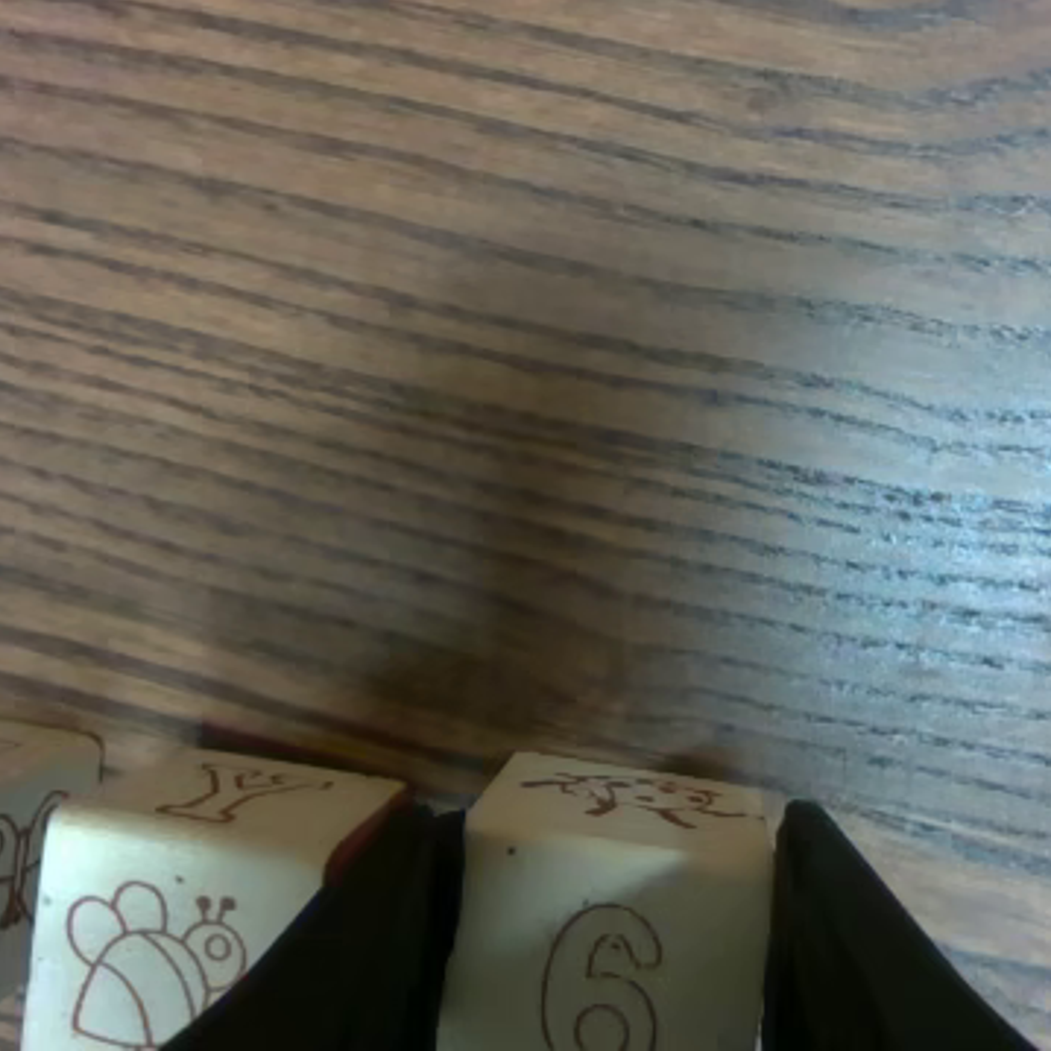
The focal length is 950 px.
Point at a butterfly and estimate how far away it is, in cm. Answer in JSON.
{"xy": [7, 844], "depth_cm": 11.1}
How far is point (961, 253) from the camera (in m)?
0.115
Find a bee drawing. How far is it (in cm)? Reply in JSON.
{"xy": [162, 973], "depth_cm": 9.5}
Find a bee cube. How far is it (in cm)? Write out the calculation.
Position in the image: (619, 856)
Edge pixels: (463, 898), (765, 936)
Size in the image = sqrt((765 - 463)**2 + (936 - 898)**2) = 304 px
Real size ~ 2.8 cm
Depth = focal length * real size / size in the image = 950 * 2.8 / 304 = 8.8 cm
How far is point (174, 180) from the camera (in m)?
0.128
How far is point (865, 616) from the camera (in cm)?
11.6
